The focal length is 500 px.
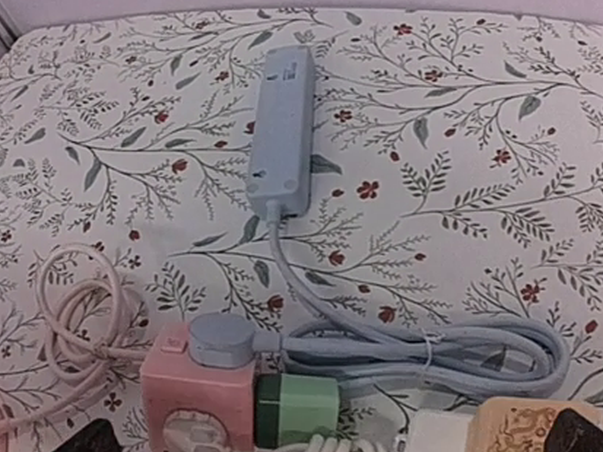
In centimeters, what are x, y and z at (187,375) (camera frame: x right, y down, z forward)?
(-5.8, 7.6, 24.3)

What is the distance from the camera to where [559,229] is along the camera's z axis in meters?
0.319

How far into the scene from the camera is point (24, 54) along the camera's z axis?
2.083 feet

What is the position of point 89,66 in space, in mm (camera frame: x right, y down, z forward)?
(-267, -196, 564)

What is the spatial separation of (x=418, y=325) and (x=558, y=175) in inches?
6.24

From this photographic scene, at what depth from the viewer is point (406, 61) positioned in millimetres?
436

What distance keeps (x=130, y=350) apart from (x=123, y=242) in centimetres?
10.3

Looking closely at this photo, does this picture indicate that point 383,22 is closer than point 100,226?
No

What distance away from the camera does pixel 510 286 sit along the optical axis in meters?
0.310

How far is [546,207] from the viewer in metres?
0.330

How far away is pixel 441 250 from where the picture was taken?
13.20 inches

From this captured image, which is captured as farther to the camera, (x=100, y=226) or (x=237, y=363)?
(x=100, y=226)

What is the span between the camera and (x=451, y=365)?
0.925 feet

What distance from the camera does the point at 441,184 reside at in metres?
0.361

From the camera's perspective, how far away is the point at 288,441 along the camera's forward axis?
10.07 inches

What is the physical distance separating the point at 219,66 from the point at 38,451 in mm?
399

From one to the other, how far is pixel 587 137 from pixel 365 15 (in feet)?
0.856

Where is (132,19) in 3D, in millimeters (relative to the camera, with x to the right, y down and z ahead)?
(-227, -270, 596)

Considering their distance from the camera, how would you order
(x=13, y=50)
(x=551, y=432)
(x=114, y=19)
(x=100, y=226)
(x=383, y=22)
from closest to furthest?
(x=551, y=432)
(x=100, y=226)
(x=383, y=22)
(x=114, y=19)
(x=13, y=50)

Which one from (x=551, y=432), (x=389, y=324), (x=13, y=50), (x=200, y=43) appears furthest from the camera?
(x=13, y=50)

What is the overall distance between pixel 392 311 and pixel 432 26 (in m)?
0.294

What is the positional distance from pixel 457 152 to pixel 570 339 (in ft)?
0.549

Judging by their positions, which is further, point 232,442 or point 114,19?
point 114,19
